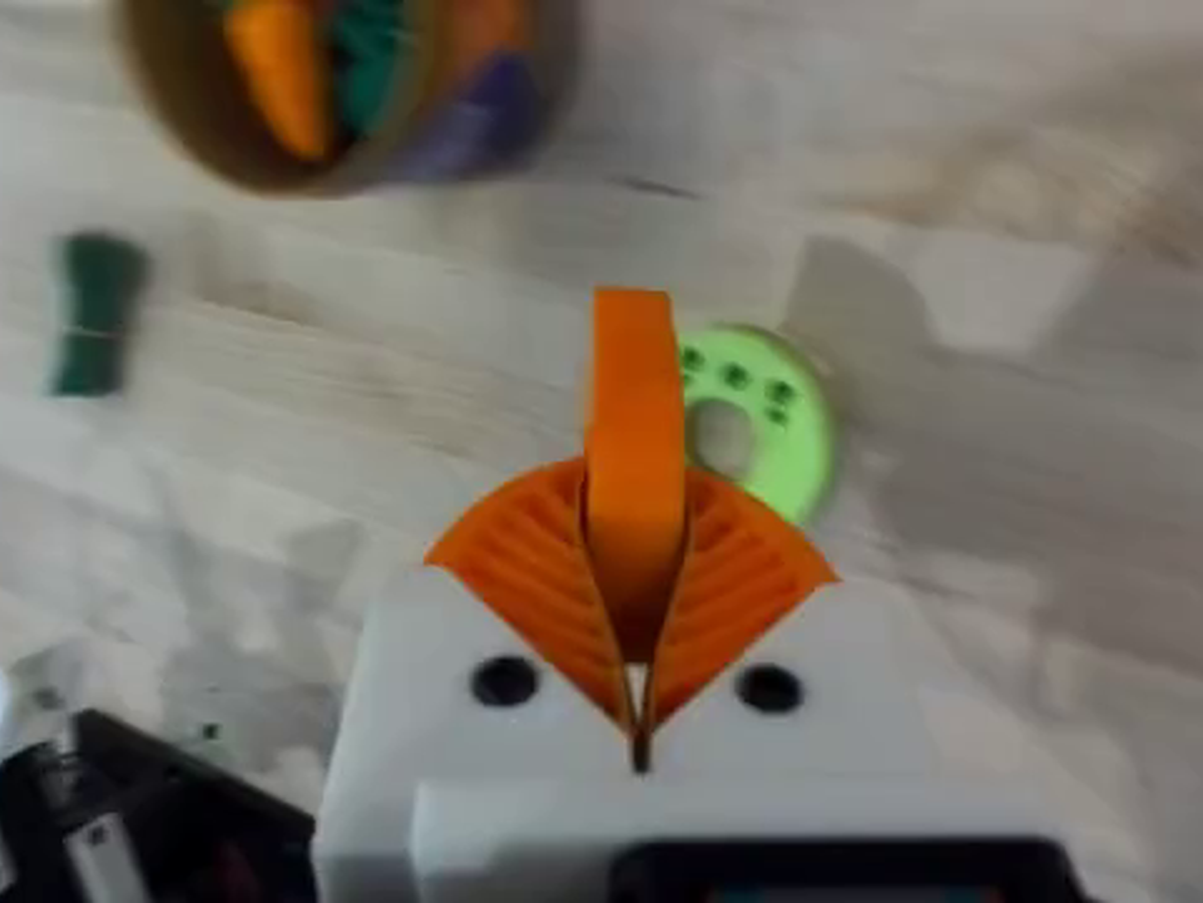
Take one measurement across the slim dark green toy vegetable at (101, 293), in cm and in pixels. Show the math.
Real size ≈ 9.4 cm
Endpoints: (92, 398), (107, 233)
Size in the image = sqrt((107 - 92)^2 + (398 - 233)^2) = 166 px
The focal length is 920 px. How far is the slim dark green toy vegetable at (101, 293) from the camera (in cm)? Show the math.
Distance from the camera = focal length * real size / size in the image = 920 * 9.4 / 166 = 52.1 cm
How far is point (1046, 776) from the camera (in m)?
0.356
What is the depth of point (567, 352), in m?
0.406
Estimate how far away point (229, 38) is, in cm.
36.4
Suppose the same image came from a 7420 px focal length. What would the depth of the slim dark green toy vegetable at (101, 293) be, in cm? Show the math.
Distance from the camera = focal length * real size / size in the image = 7420 * 9.4 / 166 = 420.2 cm
